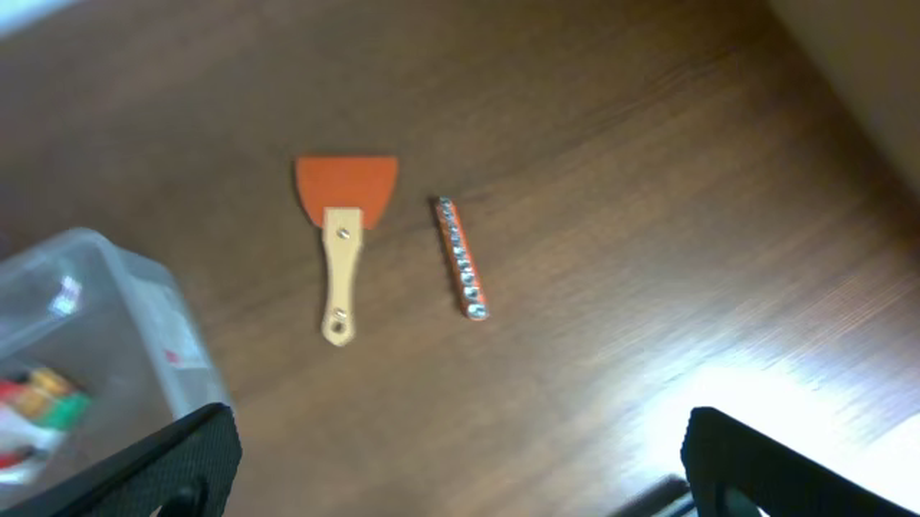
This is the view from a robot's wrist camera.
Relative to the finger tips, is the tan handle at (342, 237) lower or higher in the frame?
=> higher
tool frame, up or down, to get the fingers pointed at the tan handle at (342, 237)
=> down
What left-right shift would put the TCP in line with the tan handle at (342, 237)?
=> left 109 mm
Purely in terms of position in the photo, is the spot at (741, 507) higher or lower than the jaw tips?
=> lower
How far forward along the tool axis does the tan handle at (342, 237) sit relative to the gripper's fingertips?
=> approximately 336 mm
